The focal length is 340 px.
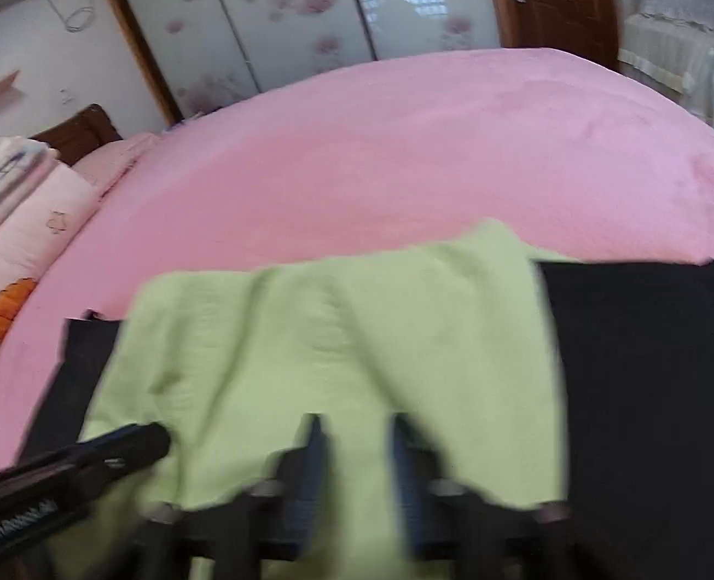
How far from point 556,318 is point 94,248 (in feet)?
2.313

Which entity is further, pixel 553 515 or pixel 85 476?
pixel 85 476

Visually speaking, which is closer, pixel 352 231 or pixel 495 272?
pixel 495 272

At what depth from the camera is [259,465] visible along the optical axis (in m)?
0.117

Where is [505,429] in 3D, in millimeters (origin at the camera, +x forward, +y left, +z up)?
(107, -55, -50)

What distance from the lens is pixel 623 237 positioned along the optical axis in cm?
18.1

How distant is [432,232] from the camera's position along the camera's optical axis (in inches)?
9.09

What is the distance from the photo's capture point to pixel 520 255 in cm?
16.1

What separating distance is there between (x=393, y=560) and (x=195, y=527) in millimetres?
69

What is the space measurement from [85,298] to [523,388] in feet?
1.679

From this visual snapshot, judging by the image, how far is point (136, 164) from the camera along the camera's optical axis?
1.013 m

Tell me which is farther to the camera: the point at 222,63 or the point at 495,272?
the point at 222,63

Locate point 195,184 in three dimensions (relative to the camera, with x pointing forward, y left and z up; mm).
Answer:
(507, 273, 188)

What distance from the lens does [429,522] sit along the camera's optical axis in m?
0.064

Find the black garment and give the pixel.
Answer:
(668,398)

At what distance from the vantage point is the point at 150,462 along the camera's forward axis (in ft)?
0.375

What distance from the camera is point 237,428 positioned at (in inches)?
5.18

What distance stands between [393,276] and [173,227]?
14.08 inches
